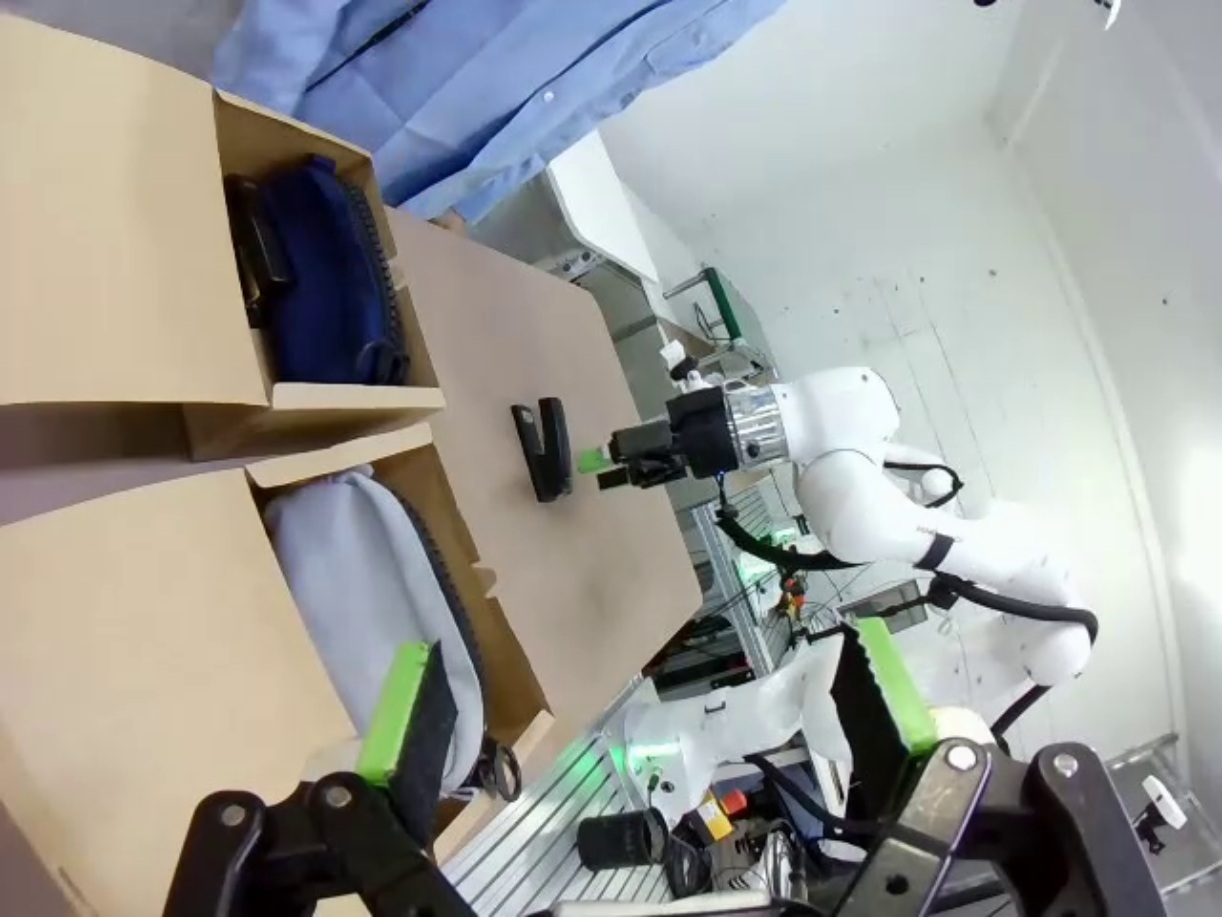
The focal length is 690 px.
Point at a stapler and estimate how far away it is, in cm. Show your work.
Position in the image: (548, 449)
Edge pixels: (524, 455), (570, 443)
Span in pixels = sqrt((570 - 524)^2 + (455 - 443)^2) = 48 px
Physical span: about 5.5 cm
Distance from the camera = focal length * physical span / span in pixels = 690 * 5.5 / 48 = 79.1 cm
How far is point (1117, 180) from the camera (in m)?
2.202
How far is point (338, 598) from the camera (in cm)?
38.9
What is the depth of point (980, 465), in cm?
299.0
